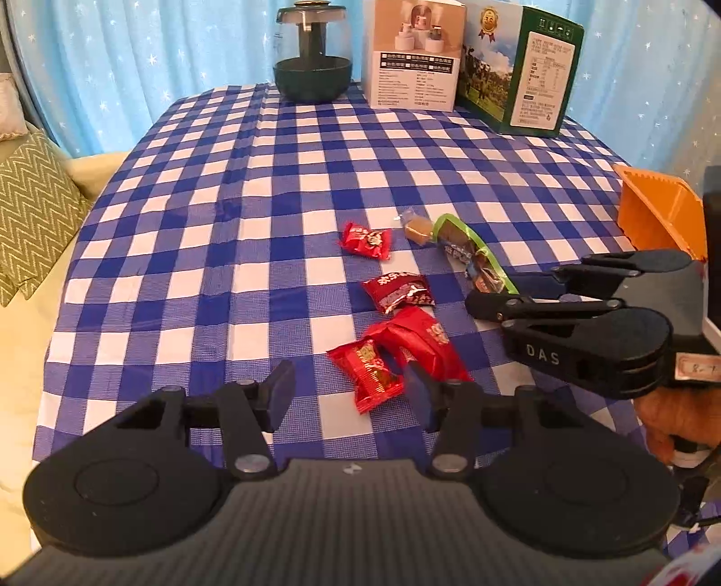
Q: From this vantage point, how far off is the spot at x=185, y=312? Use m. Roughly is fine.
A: 0.22
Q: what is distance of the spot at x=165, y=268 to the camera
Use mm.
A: 247
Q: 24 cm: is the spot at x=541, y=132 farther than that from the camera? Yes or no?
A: yes
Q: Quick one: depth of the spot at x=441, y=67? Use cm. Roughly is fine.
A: 41
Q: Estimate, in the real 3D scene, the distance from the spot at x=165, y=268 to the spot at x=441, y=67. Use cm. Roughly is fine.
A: 45
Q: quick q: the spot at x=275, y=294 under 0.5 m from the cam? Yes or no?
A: yes
